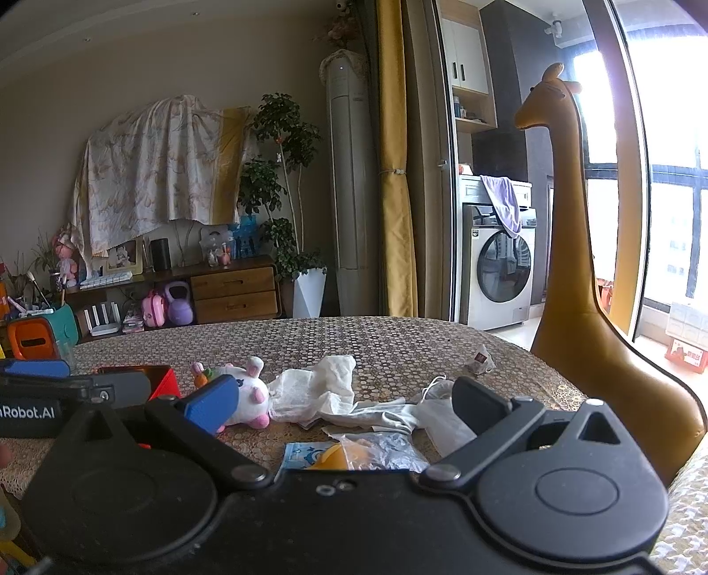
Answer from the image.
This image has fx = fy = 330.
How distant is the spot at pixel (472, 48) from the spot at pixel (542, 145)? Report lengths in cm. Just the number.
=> 94.1
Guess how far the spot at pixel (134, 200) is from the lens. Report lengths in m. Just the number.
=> 1.666
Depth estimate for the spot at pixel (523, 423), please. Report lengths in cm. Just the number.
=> 7.1
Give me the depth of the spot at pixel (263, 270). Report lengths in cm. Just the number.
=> 184.9
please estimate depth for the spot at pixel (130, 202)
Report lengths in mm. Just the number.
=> 1680
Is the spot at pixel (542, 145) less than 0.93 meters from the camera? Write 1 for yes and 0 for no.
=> 0
